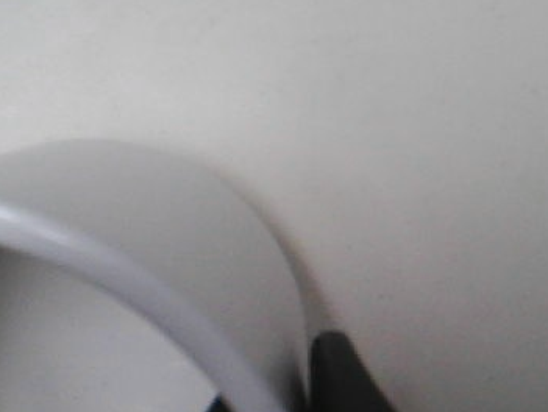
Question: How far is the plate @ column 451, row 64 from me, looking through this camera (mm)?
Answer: 184

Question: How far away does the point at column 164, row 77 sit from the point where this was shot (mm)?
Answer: 180

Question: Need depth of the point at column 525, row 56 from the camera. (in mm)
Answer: 184

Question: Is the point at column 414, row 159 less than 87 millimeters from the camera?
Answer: Nope

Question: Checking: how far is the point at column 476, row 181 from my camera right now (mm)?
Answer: 184

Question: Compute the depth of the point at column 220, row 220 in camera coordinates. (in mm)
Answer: 161

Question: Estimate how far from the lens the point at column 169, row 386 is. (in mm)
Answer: 175

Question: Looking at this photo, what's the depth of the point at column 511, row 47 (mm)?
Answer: 184

